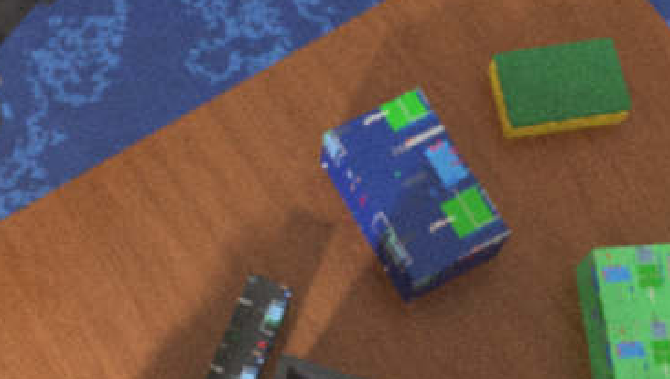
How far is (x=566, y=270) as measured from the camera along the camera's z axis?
3.415 feet

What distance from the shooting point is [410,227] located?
97.8 cm

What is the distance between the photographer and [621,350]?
962 mm

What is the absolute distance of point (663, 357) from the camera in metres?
0.96

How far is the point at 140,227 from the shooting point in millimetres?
1024
